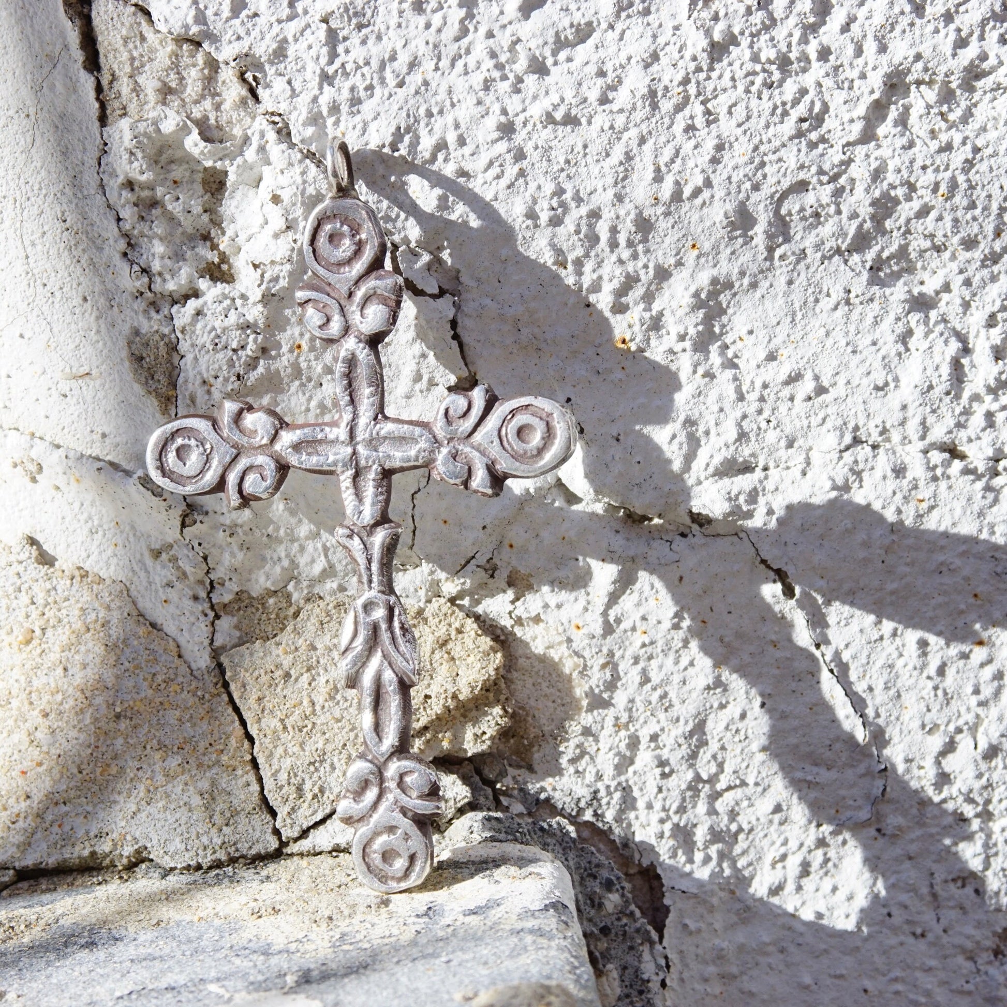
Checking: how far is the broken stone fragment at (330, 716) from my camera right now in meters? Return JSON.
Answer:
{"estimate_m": 0.158}
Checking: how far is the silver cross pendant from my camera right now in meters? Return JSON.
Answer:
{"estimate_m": 0.143}
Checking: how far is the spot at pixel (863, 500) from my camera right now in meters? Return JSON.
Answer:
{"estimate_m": 0.152}
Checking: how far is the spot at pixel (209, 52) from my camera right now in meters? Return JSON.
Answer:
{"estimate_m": 0.152}
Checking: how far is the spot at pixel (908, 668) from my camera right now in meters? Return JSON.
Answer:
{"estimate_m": 0.153}
